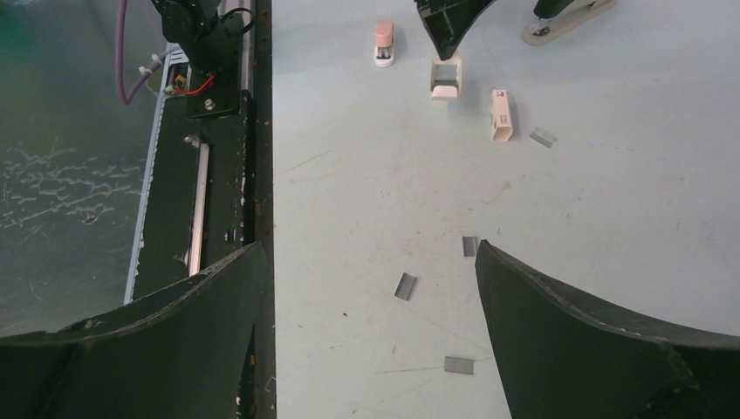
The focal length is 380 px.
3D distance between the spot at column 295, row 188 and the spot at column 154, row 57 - 33.0 centimeters.
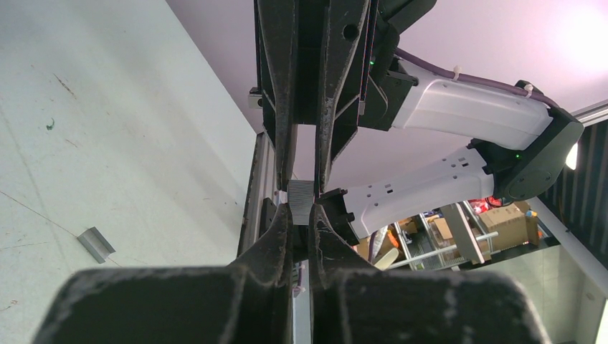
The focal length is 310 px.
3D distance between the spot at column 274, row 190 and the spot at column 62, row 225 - 43.0 centimeters.
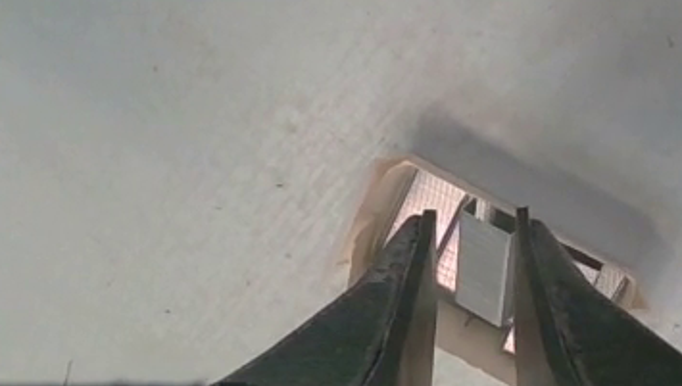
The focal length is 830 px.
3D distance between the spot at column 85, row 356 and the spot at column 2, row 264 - 3.3 centimeters.
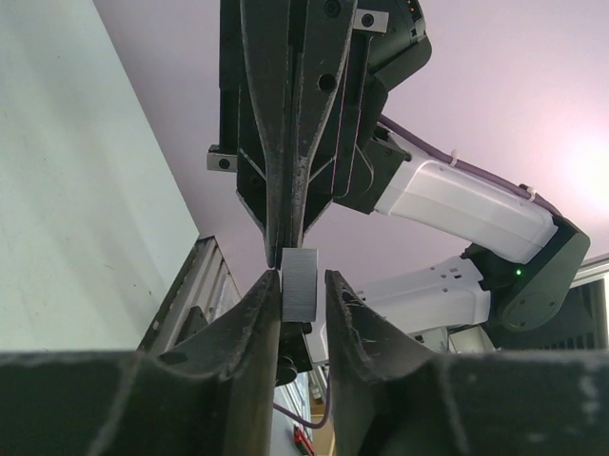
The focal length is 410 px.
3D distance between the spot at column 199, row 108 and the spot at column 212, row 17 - 13.7 centimeters.
